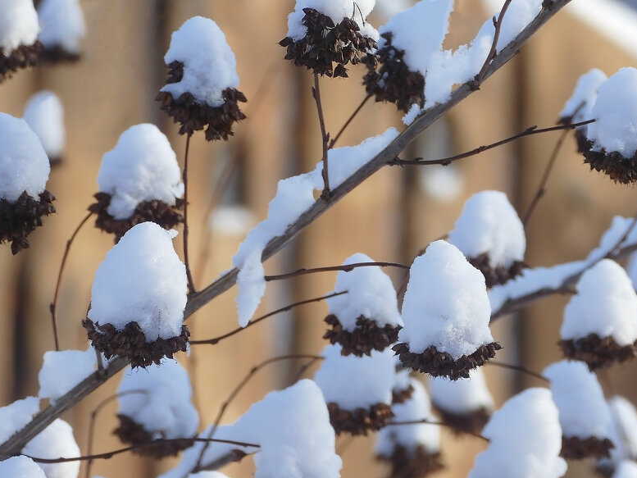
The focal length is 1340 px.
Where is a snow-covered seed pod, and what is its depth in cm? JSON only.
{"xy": [139, 299], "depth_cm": 43.1}
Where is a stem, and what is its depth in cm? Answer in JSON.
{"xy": [187, 257], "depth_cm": 46.3}
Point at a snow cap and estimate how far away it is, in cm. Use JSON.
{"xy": [294, 440], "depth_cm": 48.3}
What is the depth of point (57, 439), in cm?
53.5
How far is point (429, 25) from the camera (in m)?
0.501
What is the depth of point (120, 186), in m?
0.519
